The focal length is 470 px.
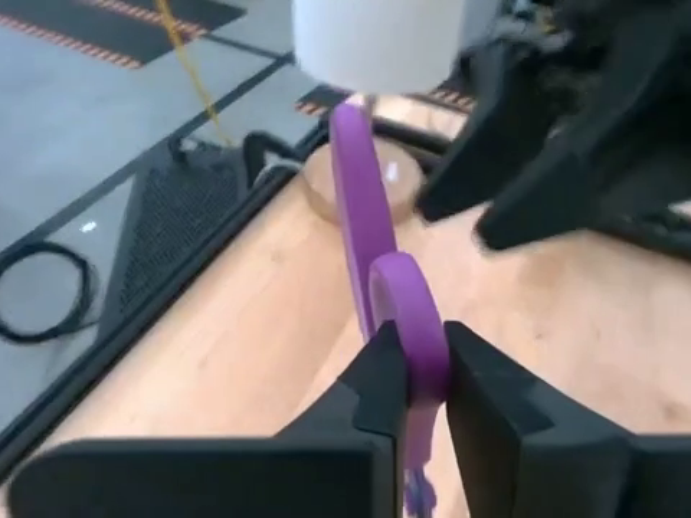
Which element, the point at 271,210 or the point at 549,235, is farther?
the point at 271,210

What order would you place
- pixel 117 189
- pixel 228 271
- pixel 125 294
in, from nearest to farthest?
pixel 228 271, pixel 125 294, pixel 117 189

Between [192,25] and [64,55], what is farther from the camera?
[192,25]

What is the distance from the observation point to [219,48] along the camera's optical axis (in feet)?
9.13

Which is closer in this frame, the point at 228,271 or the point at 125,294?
the point at 228,271

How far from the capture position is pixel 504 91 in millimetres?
184

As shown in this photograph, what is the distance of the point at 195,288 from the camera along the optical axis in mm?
471

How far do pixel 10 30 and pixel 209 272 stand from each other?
3143mm

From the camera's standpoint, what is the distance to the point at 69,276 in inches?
60.05

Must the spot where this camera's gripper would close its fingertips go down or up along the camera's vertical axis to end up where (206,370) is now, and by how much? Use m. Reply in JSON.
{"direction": "down", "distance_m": 0.076}

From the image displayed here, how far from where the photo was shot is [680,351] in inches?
17.21

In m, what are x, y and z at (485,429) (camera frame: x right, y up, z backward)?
(0.022, -0.026, -0.069)

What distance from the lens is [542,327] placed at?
453 millimetres

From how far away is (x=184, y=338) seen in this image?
431mm

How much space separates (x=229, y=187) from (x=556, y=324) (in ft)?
2.47

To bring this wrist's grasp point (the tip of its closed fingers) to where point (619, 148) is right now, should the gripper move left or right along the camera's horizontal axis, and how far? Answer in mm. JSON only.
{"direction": "right", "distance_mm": 62}

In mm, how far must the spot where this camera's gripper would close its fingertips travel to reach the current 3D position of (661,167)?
94

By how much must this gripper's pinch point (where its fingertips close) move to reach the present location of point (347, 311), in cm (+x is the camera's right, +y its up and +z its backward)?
(-1.6, -3.1, -35.0)

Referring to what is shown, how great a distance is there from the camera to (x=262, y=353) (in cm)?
42.4

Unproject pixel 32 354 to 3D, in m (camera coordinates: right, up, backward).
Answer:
(-0.878, -0.270, -1.376)

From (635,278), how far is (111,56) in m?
2.88

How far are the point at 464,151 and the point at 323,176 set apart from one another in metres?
0.38

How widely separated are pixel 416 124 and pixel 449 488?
0.51 m

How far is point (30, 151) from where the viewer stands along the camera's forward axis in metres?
2.04

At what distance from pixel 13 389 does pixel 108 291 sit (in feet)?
2.46

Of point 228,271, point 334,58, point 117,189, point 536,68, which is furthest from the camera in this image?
point 117,189

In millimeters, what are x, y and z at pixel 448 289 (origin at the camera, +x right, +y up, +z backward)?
(109, -33, -483)
